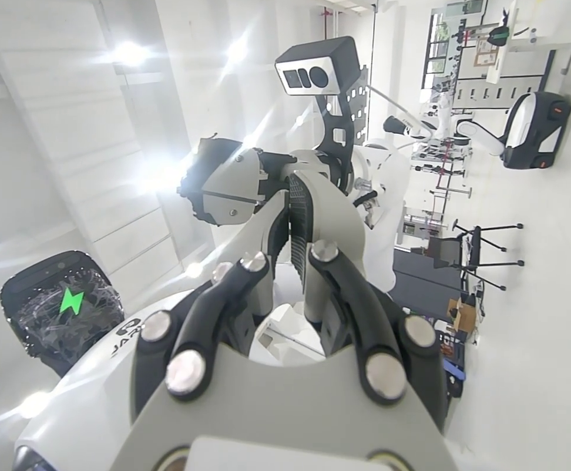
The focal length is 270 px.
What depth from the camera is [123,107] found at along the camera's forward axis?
2.855 meters

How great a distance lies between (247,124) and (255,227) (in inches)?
211.09

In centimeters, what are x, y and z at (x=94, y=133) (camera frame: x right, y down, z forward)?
(-208.4, -113.0, 270.4)

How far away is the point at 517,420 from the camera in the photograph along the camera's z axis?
2195 mm

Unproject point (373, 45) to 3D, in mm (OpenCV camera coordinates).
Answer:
(2184, -4706, 5671)

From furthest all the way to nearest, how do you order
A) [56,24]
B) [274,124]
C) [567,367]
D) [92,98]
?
1. [274,124]
2. [92,98]
3. [56,24]
4. [567,367]

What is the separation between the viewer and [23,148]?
2694 millimetres

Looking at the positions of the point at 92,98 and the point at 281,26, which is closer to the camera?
the point at 92,98

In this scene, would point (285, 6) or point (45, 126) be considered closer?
point (45, 126)

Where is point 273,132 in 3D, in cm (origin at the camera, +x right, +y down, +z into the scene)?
(-27.1, -236.8, 562.2)

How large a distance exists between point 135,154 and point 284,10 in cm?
454.0

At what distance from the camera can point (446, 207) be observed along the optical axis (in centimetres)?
569.9

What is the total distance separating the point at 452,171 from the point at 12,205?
7.106 meters

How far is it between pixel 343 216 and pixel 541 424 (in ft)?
8.464

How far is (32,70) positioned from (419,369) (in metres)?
3.384

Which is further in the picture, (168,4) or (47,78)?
(168,4)

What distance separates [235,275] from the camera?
94 mm

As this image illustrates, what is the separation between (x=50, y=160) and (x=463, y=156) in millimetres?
6673

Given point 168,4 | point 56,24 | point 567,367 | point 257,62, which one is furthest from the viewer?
point 257,62

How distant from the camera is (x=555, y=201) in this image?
192.2cm

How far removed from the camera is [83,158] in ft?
8.895

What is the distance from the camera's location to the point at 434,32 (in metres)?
5.000

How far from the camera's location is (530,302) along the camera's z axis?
88.71 inches
